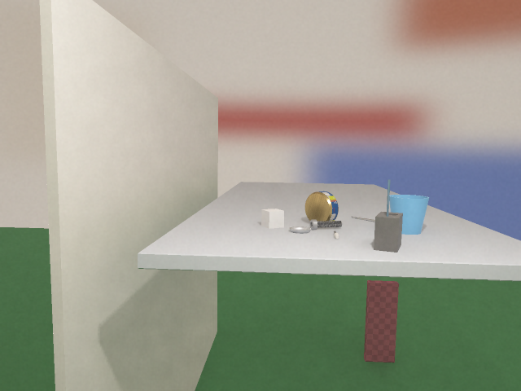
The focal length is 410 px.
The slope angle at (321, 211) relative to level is 90 deg.
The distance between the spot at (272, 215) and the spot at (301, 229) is 7.7 cm.
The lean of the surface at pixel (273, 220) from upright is 0 deg.
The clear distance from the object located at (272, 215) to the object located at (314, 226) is 6.2 cm.
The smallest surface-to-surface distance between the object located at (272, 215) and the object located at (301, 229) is 3.6 cm.
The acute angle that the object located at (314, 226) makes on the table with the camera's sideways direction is 14 deg.
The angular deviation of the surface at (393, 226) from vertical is 0 deg.
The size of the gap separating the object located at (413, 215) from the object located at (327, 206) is 12.1 cm.
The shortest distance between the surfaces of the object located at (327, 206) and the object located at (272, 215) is 7.6 cm.
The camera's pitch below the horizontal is 6 deg.
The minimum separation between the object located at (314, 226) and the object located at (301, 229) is 1.0 cm.
